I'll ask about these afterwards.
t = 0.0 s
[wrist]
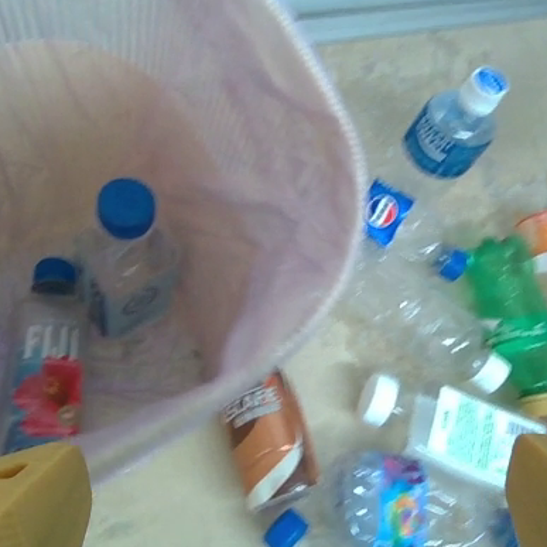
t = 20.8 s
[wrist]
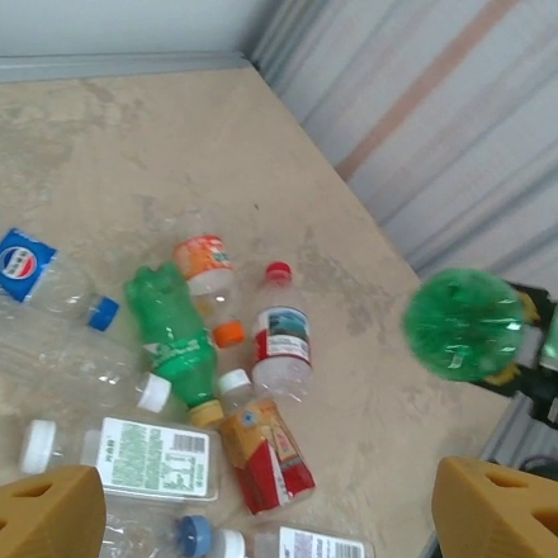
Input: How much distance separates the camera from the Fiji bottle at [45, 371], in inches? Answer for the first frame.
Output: 13.5 inches from the camera.
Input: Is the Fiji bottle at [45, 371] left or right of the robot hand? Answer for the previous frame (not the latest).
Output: From what I can see, left.
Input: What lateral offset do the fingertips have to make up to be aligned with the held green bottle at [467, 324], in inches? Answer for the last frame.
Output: Close to 4.2 inches to the right.
